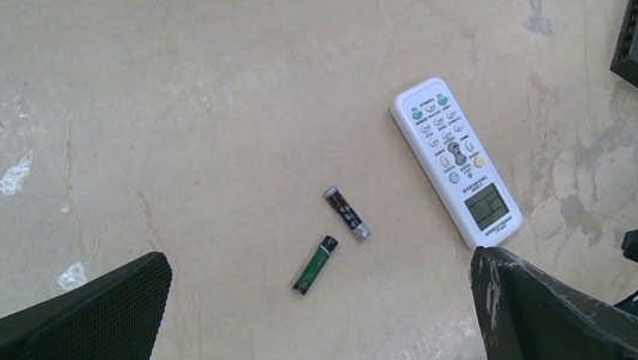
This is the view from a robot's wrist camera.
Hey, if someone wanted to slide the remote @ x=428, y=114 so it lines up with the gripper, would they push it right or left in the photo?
left
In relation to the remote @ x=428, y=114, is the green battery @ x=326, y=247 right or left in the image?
left
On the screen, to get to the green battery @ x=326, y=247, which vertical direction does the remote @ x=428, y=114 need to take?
down
